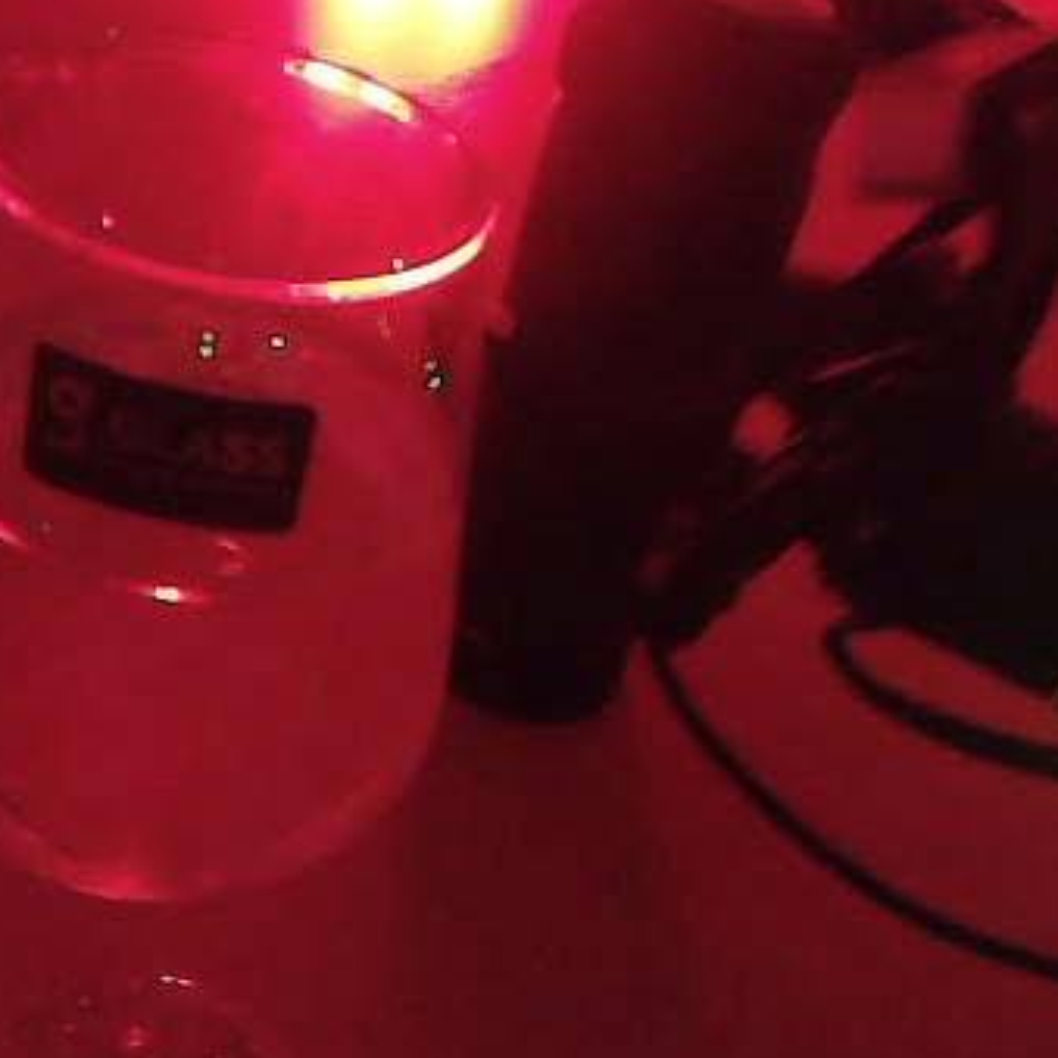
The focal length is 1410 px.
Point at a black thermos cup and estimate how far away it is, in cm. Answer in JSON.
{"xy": [697, 107], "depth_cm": 30.4}
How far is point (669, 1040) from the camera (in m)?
0.34
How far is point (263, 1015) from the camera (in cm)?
32.5
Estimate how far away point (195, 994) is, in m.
0.33
